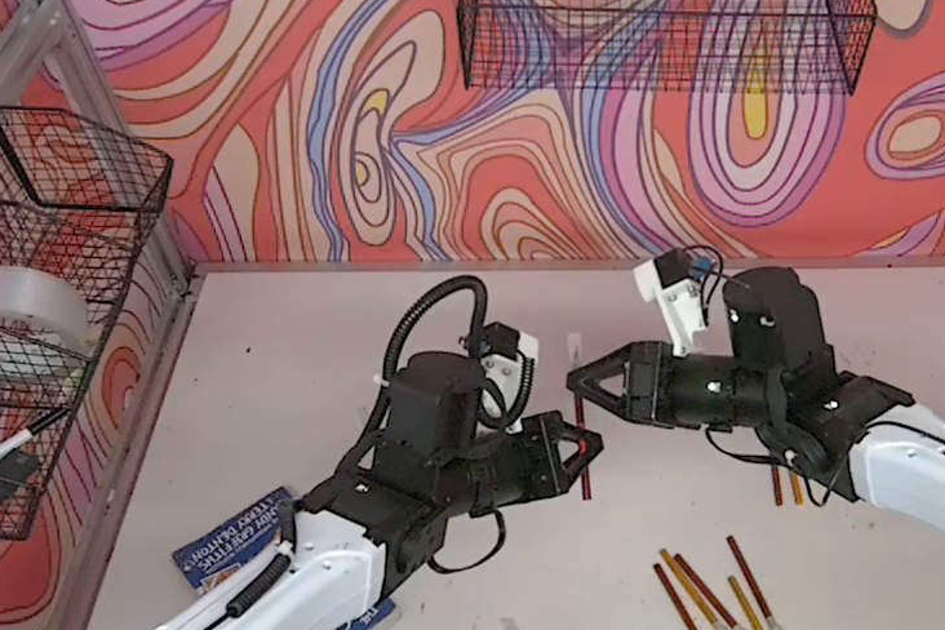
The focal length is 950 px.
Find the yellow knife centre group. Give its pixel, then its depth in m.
(665, 554), 0.966 m
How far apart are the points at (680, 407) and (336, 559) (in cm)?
30.3
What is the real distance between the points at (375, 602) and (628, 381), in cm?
27.5
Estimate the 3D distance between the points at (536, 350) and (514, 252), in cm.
48.5
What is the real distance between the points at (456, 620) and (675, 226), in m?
0.576
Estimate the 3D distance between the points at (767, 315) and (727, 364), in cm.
8.5
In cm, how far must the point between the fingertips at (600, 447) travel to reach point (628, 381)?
8.4
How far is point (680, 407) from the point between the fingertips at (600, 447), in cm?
10.6
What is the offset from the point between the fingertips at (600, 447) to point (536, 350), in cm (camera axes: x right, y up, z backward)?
-5.4, 8.5, 4.0
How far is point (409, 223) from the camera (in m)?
1.218
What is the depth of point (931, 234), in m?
1.252
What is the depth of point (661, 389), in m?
0.742
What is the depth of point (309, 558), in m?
0.563
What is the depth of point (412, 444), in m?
0.651
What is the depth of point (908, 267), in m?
1.261
